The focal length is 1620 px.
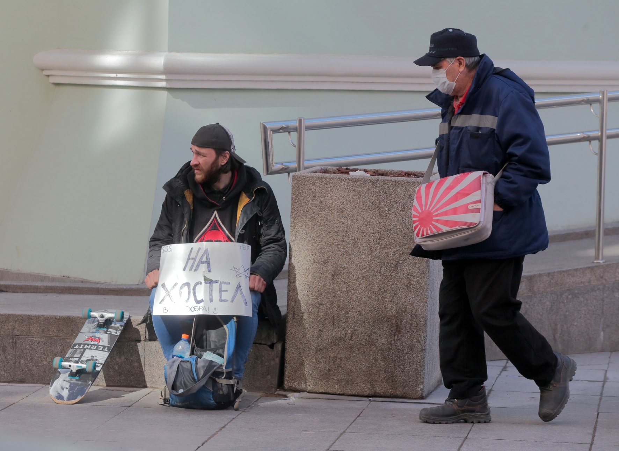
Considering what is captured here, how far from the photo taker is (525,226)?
710 centimetres

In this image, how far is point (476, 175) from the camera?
693 centimetres

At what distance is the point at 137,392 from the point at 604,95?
145 inches

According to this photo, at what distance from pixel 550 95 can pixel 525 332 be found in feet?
20.0

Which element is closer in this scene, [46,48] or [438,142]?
[438,142]

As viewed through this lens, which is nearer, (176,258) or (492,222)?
(492,222)

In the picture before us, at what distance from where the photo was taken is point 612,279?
10422mm

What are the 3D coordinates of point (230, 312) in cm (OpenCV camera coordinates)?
(-40, 44, 818)

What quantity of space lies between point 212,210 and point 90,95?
4332mm

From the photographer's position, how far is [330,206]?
862 cm

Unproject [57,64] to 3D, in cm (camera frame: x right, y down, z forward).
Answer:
(-201, -129, 1296)

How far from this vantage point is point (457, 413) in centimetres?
768

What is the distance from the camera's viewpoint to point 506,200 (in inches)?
272

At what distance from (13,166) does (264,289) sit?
17.1 feet

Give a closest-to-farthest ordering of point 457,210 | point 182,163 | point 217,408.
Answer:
point 457,210 < point 217,408 < point 182,163

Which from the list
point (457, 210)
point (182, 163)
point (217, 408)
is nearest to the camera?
point (457, 210)

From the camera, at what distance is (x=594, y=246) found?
12031 mm

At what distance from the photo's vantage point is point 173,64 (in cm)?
1227

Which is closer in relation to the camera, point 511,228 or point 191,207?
point 511,228

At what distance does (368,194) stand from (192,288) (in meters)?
1.06

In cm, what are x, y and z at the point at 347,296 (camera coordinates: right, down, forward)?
(20, 38, 866)

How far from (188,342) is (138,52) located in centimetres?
470

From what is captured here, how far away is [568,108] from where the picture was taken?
13.2m
